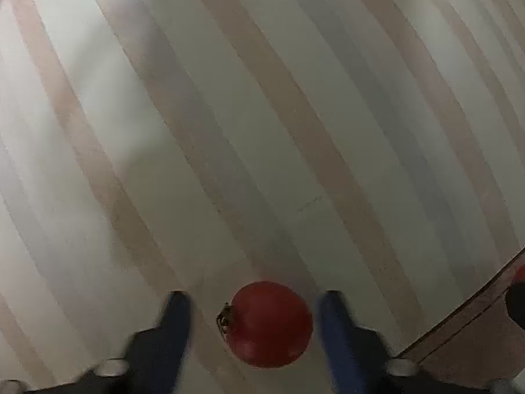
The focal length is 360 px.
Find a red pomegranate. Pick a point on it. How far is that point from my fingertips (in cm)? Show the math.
Where the fingertips would meet: pixel (252, 298), depth ≈ 13.1 cm
Red pomegranate: pixel (266, 324), depth ≈ 11.8 cm
Ahead = object depth - fingertip depth = 11.8 - 13.1 = -1.3 cm
Right of the fingertips ≈ 0.5 cm
Down from the fingertips ≈ 0.6 cm
Straight-line distance = sqrt(ahead^2 + right^2 + down^2) = sqrt((-1.3)^2 + 0.5^2 + 0.6^2) = 1.5 cm
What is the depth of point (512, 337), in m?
0.15
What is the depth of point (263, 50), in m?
0.14
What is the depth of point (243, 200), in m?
0.14
